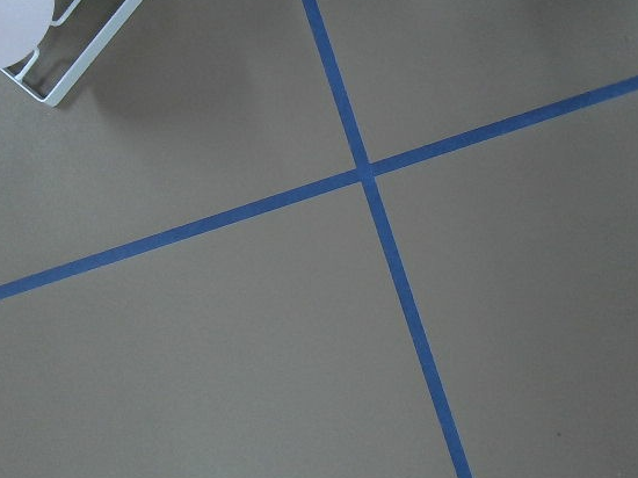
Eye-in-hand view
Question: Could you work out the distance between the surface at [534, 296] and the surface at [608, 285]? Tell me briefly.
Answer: Around 5.2 centimeters.

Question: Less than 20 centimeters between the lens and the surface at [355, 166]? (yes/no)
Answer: no

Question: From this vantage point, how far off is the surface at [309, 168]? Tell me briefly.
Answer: 39.0 centimeters or so.

